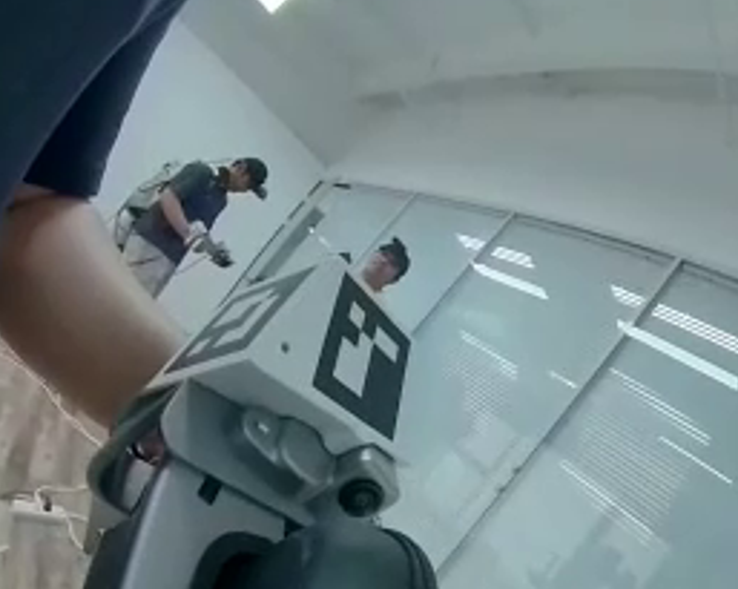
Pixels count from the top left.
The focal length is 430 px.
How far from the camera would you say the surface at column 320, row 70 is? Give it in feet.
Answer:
15.3
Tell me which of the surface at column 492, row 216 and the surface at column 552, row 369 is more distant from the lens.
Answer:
surface at column 492, row 216
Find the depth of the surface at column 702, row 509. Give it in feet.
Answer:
3.3
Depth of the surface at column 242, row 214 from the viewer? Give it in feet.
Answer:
15.4
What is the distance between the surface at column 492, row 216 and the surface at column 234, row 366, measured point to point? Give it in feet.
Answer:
9.2
